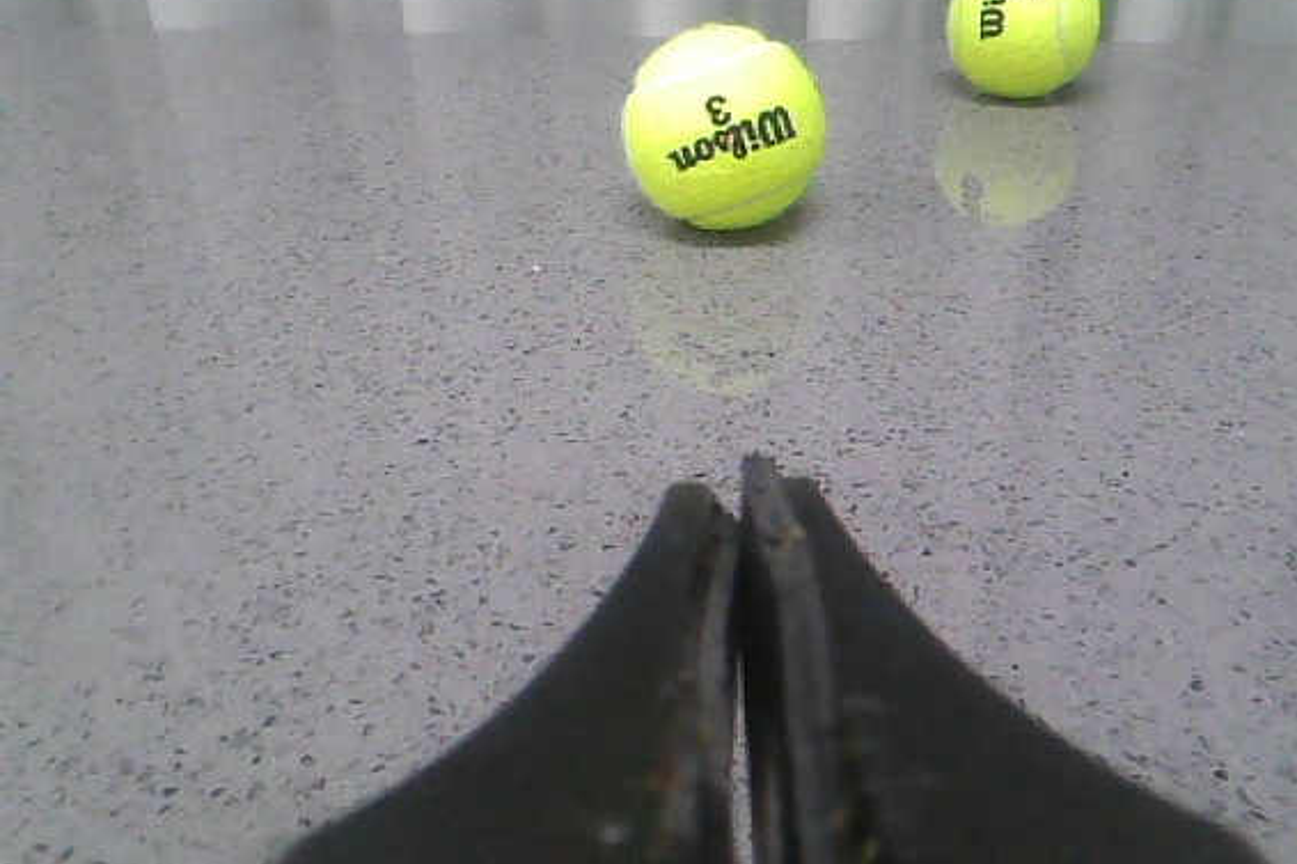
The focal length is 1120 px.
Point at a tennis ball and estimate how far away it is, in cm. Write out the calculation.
Location: (725, 108)
Edges: (724, 26), (724, 228)
Span in the image = 228 − 26 = 202 px
Real span ≈ 6.6 cm
Distance = focal length × real span ÷ span in the image = 1120 × 6.6 ÷ 202 = 36.6 cm
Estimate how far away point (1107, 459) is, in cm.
26.4
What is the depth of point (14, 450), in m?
0.266
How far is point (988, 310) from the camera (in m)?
0.333
